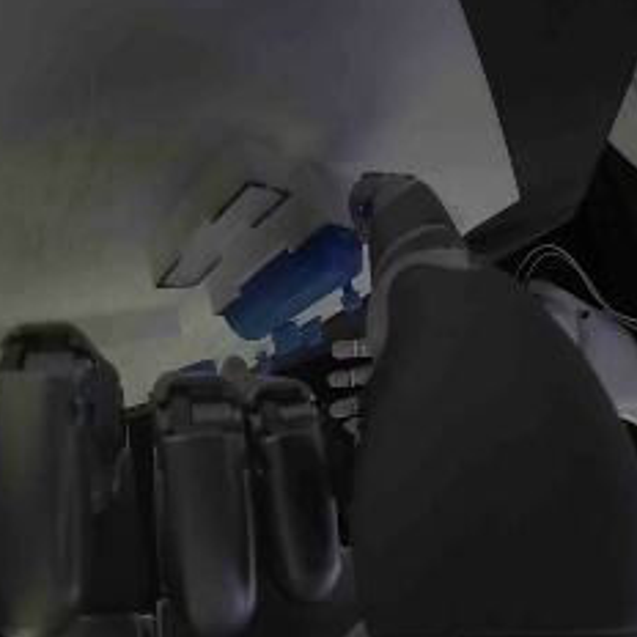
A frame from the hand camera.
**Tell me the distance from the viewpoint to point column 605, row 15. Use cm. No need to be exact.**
10 centimeters

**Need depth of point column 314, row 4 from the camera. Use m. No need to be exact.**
0.07 meters

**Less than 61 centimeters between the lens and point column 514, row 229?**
Yes

